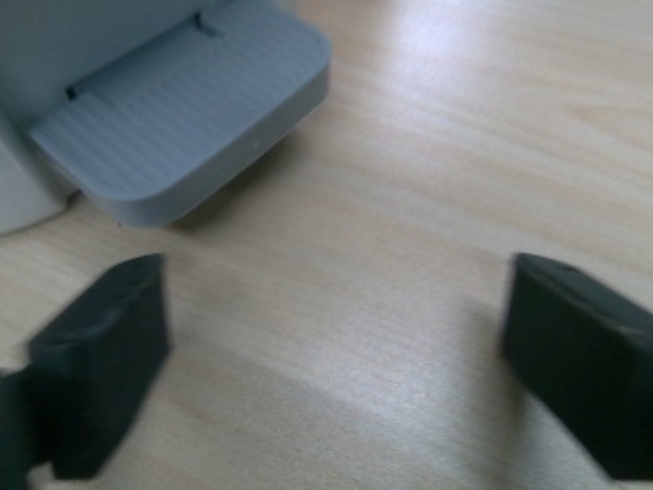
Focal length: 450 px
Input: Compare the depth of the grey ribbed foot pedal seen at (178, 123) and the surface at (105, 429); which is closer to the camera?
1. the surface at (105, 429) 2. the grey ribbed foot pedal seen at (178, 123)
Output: 1
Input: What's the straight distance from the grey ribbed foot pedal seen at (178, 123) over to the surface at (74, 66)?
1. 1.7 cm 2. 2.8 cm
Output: 2
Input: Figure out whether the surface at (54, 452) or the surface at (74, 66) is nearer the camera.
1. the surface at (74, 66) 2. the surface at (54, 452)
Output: 2
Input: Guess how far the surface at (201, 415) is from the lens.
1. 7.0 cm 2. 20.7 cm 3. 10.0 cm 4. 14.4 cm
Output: 3
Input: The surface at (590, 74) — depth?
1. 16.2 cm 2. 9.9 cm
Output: 1
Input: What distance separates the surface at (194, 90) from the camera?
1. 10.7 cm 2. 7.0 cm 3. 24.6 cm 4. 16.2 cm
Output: 1
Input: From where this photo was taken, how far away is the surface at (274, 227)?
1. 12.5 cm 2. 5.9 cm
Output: 1
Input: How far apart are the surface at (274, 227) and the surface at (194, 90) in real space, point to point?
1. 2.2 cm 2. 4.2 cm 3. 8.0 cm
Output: 2
